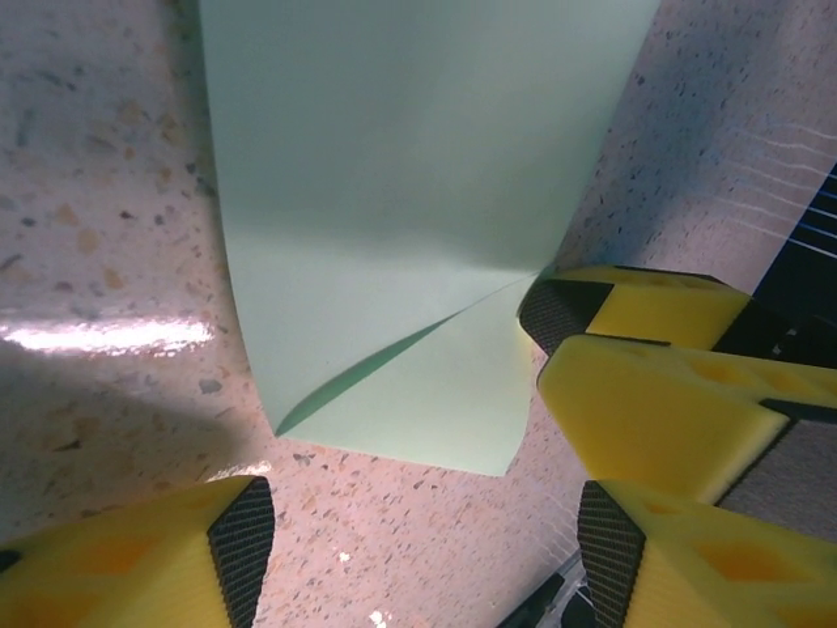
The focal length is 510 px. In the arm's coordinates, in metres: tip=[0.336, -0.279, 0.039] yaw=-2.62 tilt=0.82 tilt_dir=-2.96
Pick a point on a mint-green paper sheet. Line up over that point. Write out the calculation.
Mint-green paper sheet: at (408, 144)
Spot straight below the gripper: (333, 415)
Gap right in the image ≈ 0.023 m
Gap up in the image ≈ 0.052 m
Image right, in the arm's axes = (cos(yaw), sin(yaw)) = (cos(-2.62), sin(-2.62)) = (-0.867, -0.498)
Image up, in the arm's axes = (-sin(yaw), cos(yaw)) = (0.498, -0.867)
Move = gap right × image right + gap up × image up = 0.023 × (-0.867, -0.498) + 0.052 × (0.498, -0.867) = (0.006, -0.057) m
Target = tip + move = (0.336, -0.279) + (0.006, -0.057) = (0.342, -0.336) m
Distance to move = √(0.006² + (-0.057)²) = 0.057 m
Already lined up (within 0.02 m)? 0.057 ≥ 0.02, so no
